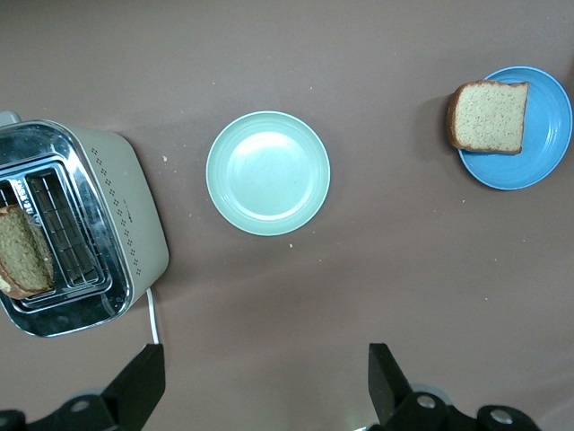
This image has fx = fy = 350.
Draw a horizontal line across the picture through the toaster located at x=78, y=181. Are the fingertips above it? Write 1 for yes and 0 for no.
0.
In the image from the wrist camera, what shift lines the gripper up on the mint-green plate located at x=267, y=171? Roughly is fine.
Left: 27 millimeters and up: 105 millimeters.
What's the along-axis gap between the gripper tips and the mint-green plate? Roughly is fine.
422 millimeters.
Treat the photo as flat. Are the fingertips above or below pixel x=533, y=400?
Above.
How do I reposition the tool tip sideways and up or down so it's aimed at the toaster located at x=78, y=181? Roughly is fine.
Left: 230 millimeters and up: 85 millimeters.
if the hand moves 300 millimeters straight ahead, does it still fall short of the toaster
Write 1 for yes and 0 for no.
0
